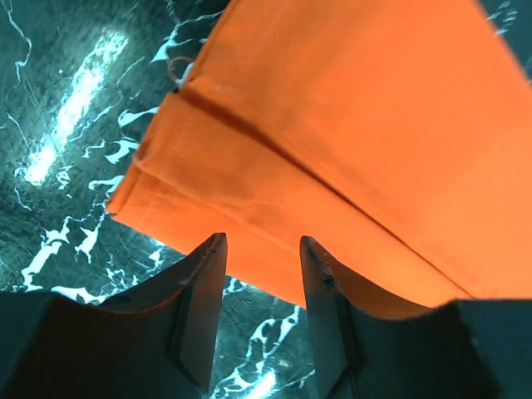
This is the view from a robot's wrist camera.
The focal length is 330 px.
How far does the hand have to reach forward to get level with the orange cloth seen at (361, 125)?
6.3 centimeters.
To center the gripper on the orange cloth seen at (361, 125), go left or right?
Right.
